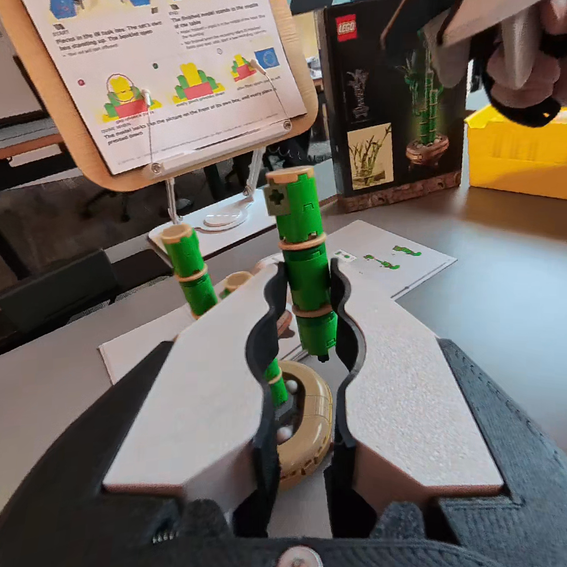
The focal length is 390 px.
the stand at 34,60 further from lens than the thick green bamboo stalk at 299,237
Yes
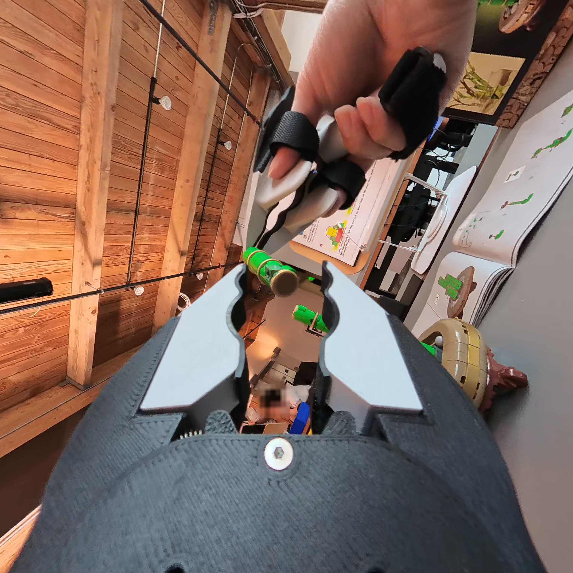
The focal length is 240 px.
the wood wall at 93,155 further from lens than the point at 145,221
No
